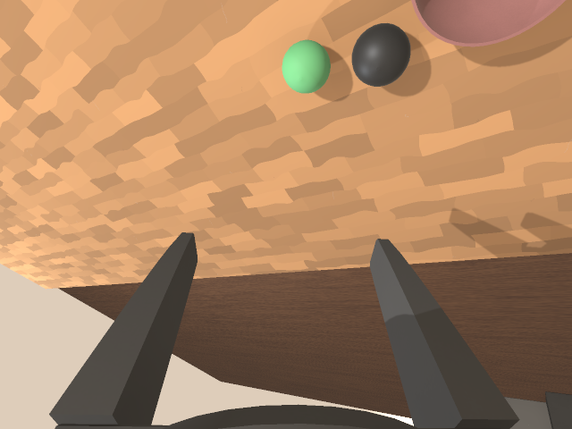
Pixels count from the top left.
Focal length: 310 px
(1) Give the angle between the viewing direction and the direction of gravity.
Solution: 52°
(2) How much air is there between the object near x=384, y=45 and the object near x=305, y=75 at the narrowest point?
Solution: 2 cm
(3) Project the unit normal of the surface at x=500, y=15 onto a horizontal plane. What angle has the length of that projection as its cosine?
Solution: 28°
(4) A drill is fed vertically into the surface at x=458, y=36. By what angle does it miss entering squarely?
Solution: 76°
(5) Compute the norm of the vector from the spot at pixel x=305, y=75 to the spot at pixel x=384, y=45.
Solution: 6 cm
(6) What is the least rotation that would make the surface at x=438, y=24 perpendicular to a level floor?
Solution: 18°
